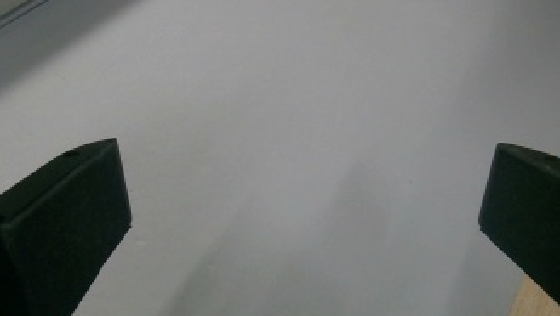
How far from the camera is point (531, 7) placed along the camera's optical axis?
0.721ft

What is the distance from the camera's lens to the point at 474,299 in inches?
5.06

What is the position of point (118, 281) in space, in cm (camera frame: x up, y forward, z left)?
(-4.3, 12.9, 5.7)

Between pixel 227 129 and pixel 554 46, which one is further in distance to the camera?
pixel 554 46

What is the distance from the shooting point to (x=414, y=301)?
0.419ft

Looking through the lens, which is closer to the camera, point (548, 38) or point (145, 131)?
point (145, 131)

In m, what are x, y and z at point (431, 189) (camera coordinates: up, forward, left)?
(-0.013, 0.152, -0.062)

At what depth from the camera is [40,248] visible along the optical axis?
0.209 ft

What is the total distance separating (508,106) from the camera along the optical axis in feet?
0.584

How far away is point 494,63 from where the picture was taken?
193 mm

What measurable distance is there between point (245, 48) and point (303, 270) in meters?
0.119

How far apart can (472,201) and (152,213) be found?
0.420 feet

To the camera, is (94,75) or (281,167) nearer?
(281,167)

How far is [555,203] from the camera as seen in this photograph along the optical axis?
69 mm

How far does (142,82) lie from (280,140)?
0.244 ft

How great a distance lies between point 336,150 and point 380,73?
0.054 meters

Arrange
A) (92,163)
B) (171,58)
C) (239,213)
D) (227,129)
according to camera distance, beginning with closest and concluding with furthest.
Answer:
(92,163), (239,213), (227,129), (171,58)

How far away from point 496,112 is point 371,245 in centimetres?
9.5

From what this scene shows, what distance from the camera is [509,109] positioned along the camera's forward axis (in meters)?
0.177

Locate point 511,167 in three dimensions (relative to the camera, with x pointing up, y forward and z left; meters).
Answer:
(-0.002, 0.079, -0.050)

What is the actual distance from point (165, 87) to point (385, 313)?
0.136m

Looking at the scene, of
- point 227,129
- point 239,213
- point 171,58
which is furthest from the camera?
point 171,58

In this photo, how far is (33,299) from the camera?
6.2 cm
